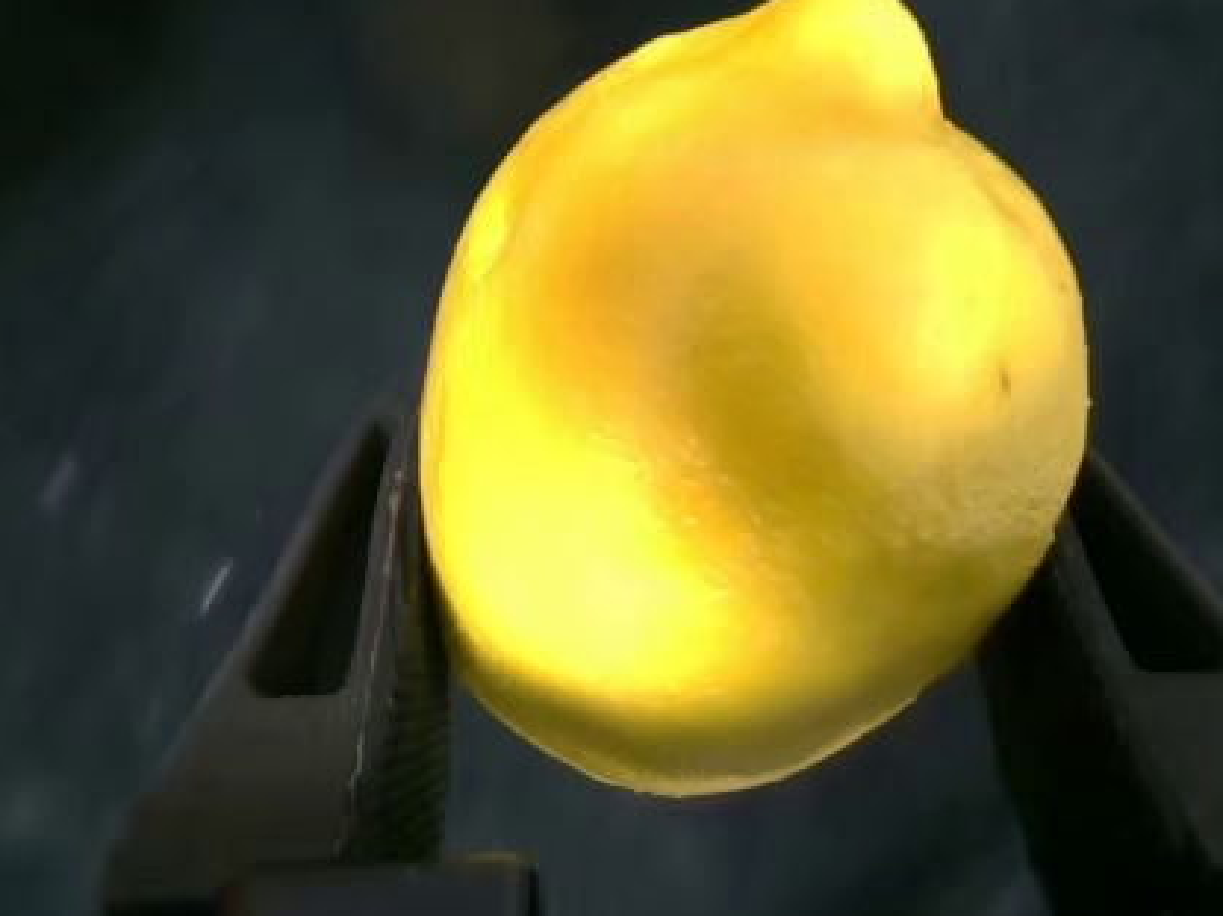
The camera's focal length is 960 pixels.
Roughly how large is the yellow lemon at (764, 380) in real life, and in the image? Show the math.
True size ≈ 5.8 cm
Edge pixels: (447, 596), (1032, 199)
Size in the image = √((1032 - 447)² + (596 - 199)²) = 707 px
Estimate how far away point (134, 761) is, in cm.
19.9
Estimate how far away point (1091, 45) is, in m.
0.234
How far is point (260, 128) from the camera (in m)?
0.183
